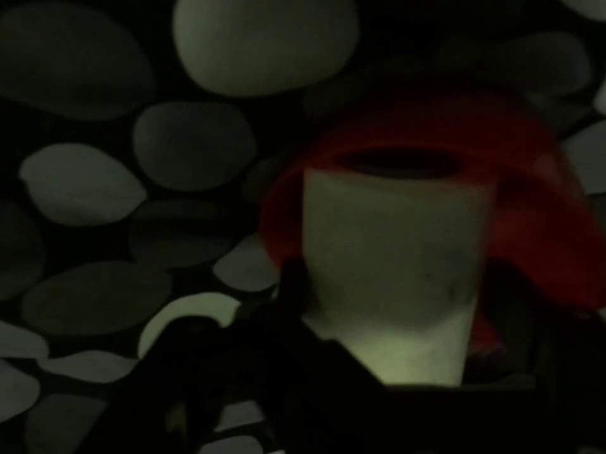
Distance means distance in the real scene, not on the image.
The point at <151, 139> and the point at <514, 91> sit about 5 in from each other.
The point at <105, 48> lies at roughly 5 in from the camera.
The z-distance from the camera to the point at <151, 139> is 6 in.
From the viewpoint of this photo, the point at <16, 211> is 6 in away.
